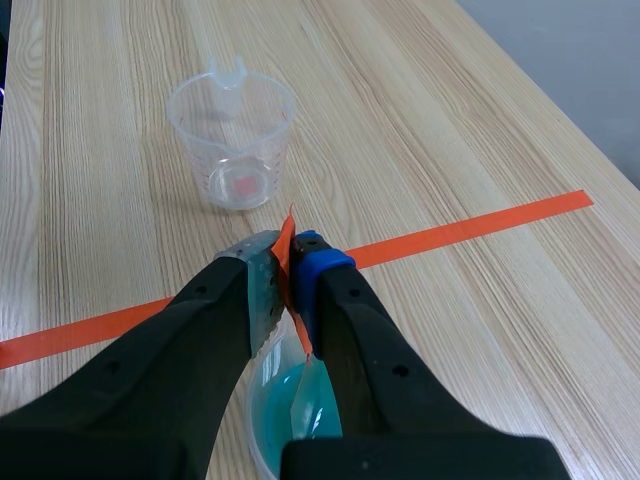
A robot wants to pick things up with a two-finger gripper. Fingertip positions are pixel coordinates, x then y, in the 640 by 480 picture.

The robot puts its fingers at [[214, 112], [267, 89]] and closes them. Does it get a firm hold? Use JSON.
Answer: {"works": false, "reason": "finger_hits_object"}

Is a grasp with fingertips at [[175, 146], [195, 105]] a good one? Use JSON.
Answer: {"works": false, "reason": "too_narrow"}

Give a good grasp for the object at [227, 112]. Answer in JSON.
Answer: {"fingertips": [[155, 119], [215, 130]]}

